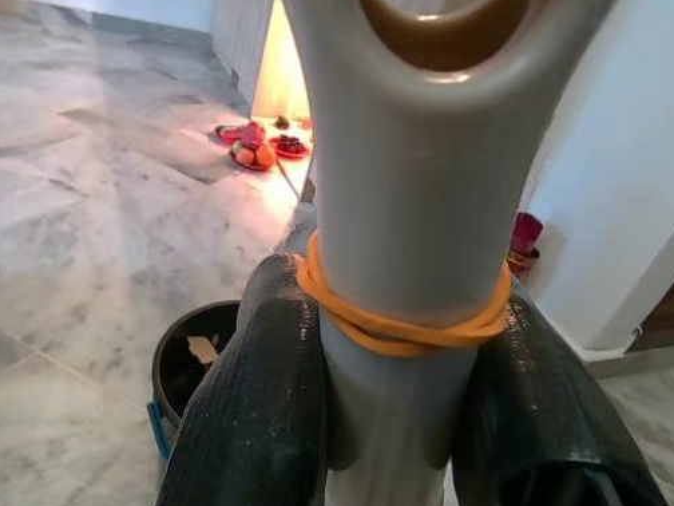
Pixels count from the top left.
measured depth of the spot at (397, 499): 8.6 centimetres
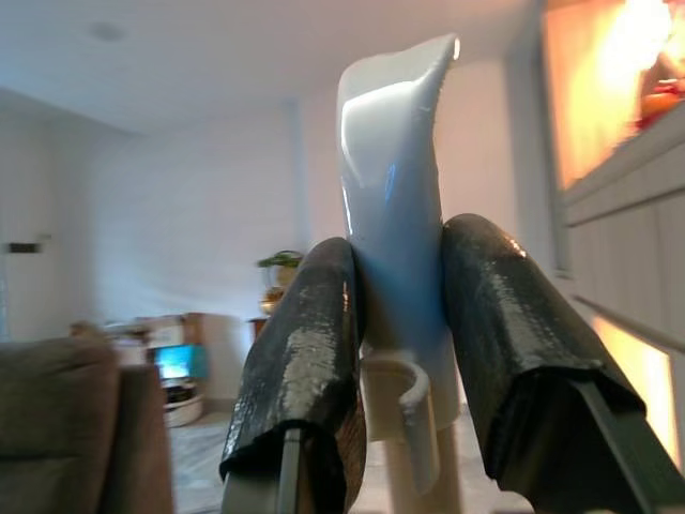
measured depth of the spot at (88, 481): 84.1 centimetres
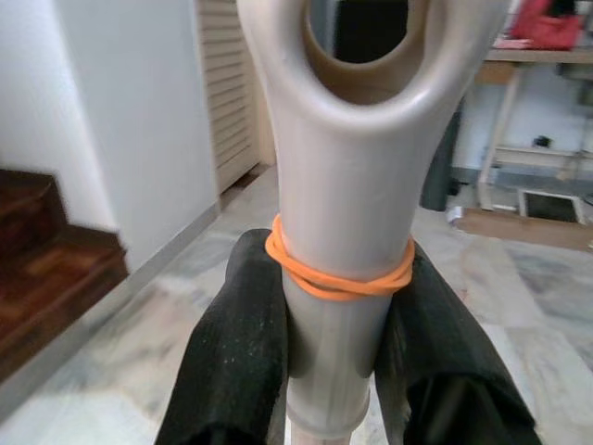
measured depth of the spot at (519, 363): 99.4 centimetres
